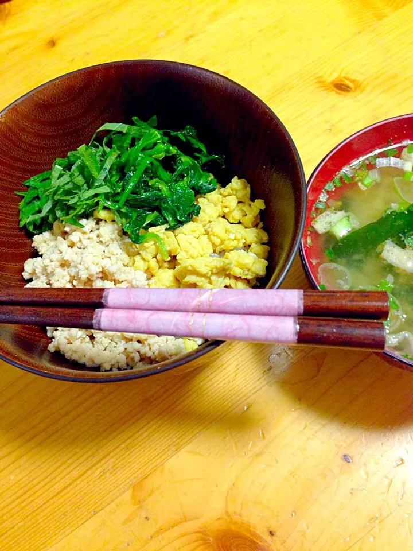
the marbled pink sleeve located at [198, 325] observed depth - 216 mm
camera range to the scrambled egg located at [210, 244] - 281 mm
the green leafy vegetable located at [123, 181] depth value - 288 mm
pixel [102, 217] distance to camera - 282 mm
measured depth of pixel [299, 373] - 282 mm
